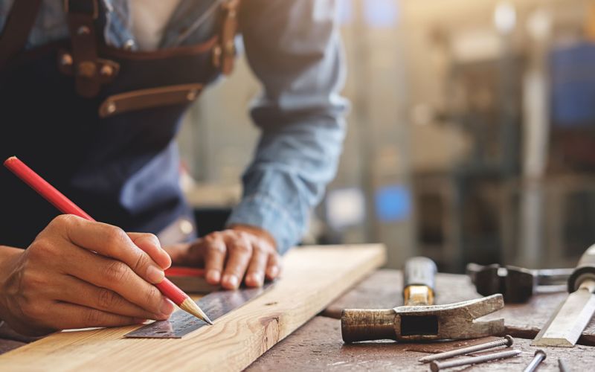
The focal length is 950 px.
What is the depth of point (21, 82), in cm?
83.8
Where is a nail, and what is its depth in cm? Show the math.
Location: (468, 350)
Edge pixels: (419, 361), (513, 339)
Span in pixels = √((513 - 419)² + (361 - 339)²) = 97 px
Real span ≈ 6.5 cm
Distance = focal length × real span / span in pixels = 950 × 6.5 / 97 = 63.7 cm
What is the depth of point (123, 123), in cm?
90.4
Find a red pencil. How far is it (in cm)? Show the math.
Location: (80, 213)
Edge pixels: (7, 159), (211, 323)
Span in pixels = √((211 - 7)² + (323 - 159)²) = 262 px
Real span ≈ 18.6 cm
Distance = focal length × real span / span in pixels = 950 × 18.6 / 262 = 67.4 cm
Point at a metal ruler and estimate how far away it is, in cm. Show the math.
Location: (191, 321)
Edge pixels: (124, 336), (271, 284)
Span in pixels = √((271 - 124)² + (336 - 284)²) = 156 px
Real span ≈ 11.6 cm
Distance = focal length × real span / span in pixels = 950 × 11.6 / 156 = 70.6 cm
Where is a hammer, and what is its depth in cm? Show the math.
Location: (422, 312)
Edge pixels: (341, 318), (503, 306)
Span in pixels = √((503 - 341)² + (318 - 306)²) = 162 px
Real span ≈ 11.5 cm
Distance = focal length × real span / span in pixels = 950 × 11.5 / 162 = 67.4 cm
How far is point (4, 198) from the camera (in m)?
0.88
